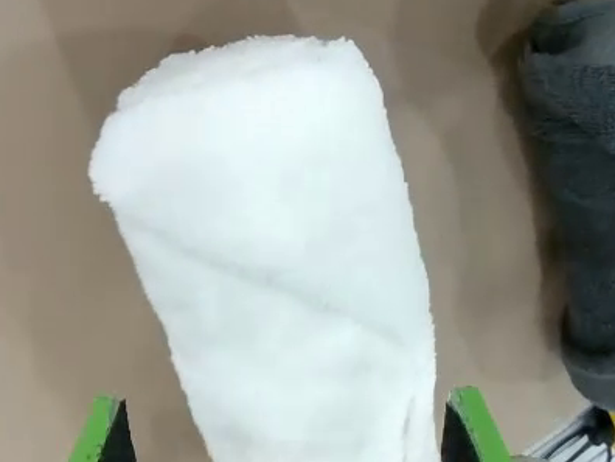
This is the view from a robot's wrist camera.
What's the depth of the white towel at pixel (280, 305) in this frame? Give it in cm. 14.8
depth of the point at (267, 308)
Give it in cm. 14.8
Has the point at (176, 349) got more than 7 cm of space between it and the camera? Answer yes or no. yes
From the camera's point of view, is the point at (123, 431) or the point at (409, 448) farther away? point at (409, 448)
How far into the scene is the point at (359, 431), counting from the camera? Give it in cm. 16.6
Looking at this photo, what's the depth of the point at (378, 324)? Give it in cm. 15.9
